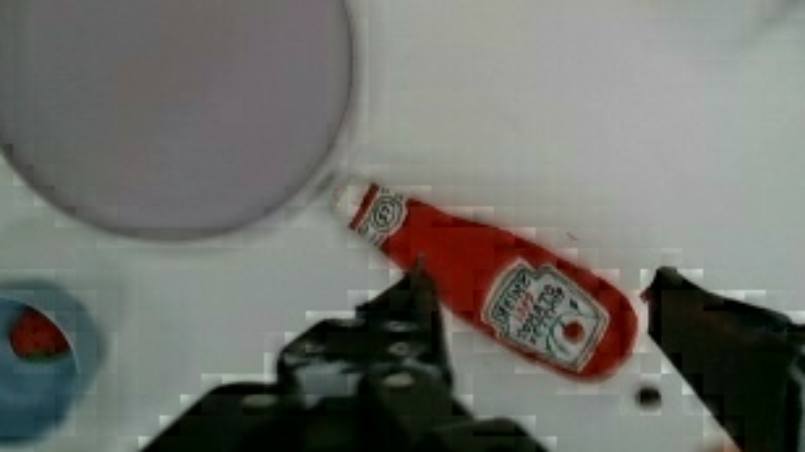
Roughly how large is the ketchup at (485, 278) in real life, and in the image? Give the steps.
Physical span ≈ 20.5 cm
Edges: (337, 204), (627, 349)
Span in pixels = sqrt((627 - 337)^2 + (349 - 204)^2) = 324 px
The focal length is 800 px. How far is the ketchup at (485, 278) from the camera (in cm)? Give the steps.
Depth = focal length * physical span / span in pixels = 800 * 20.5 / 324 = 50.6 cm
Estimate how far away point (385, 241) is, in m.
0.526
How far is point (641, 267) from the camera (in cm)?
54.3
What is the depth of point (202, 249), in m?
0.542
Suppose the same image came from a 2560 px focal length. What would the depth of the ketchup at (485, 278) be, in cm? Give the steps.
Depth = focal length * physical span / span in pixels = 2560 * 20.5 / 324 = 162.0 cm
